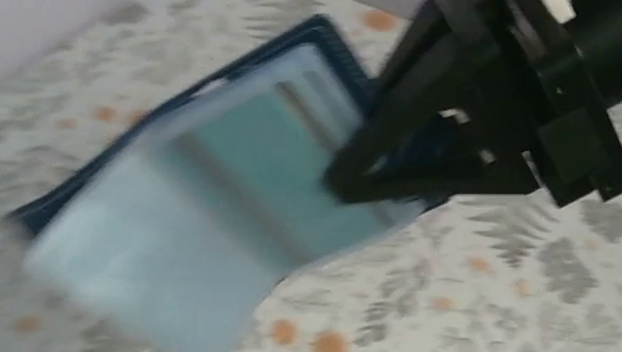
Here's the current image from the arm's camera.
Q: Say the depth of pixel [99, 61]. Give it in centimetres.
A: ~69 cm
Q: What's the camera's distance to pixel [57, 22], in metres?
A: ~0.70 m
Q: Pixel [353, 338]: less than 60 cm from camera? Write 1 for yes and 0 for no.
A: 1
